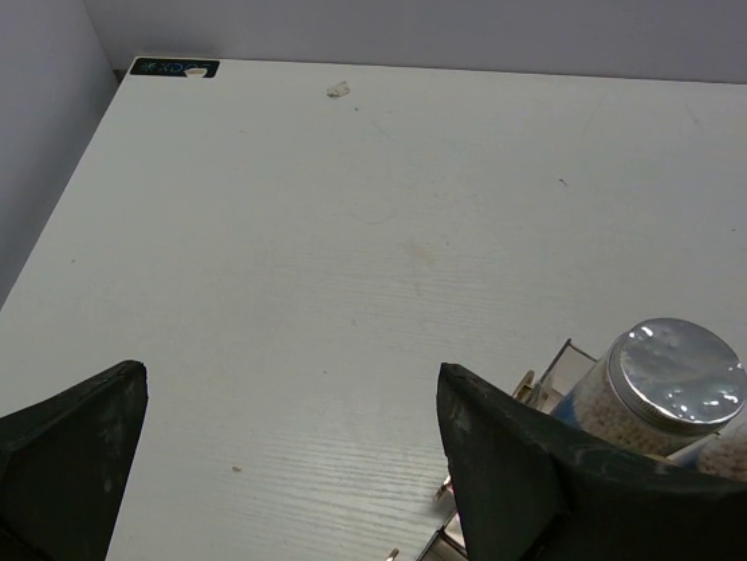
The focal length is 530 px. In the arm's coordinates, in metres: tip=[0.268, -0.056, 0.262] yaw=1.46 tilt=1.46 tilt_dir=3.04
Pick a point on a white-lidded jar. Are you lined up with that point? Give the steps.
White-lidded jar: at (668, 384)
Where the gripper would land, going straight down: (309, 539)
Gap right in the picture ~ 0.171 m
Gap up in the picture ~ 0.039 m
Picture right, in the arm's axes = (cos(yaw), sin(yaw)) = (cos(1.46), sin(1.46)) = (0.111, 0.994)
Picture up, in the arm's axes = (-sin(yaw), cos(yaw)) = (-0.994, 0.111)
Move = gap right * picture right + gap up * picture up = 0.171 * (0.111, 0.994) + 0.039 * (-0.994, 0.111) = (-0.020, 0.174) m
Target = tip + move = (0.268, -0.056) + (-0.020, 0.174) = (0.248, 0.118) m
Length of the move = sqrt((-0.020)**2 + 0.174**2) = 0.175 m
Lined up (within 0.02 m)? 0.175 >= 0.02, so no
